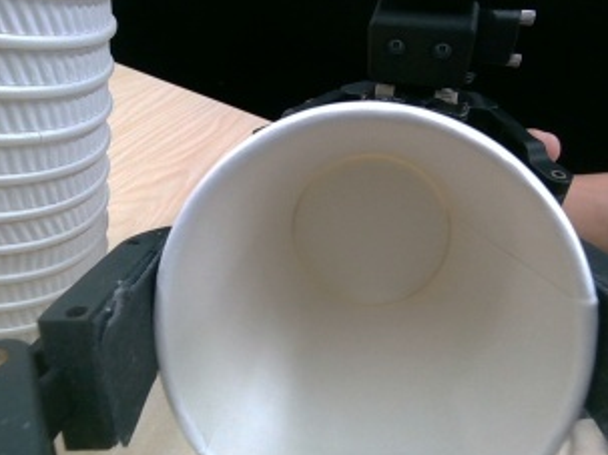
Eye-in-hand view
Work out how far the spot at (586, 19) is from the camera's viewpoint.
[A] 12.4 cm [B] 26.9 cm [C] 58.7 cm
C

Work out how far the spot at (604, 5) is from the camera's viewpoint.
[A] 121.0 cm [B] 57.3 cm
B

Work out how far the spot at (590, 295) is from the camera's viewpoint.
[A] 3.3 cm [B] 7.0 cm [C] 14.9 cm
B

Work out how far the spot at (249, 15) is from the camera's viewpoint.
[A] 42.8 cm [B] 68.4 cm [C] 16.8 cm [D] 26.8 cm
B

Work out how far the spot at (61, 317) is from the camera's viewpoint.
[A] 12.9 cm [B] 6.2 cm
B

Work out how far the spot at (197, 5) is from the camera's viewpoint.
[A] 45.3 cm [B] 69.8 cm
B

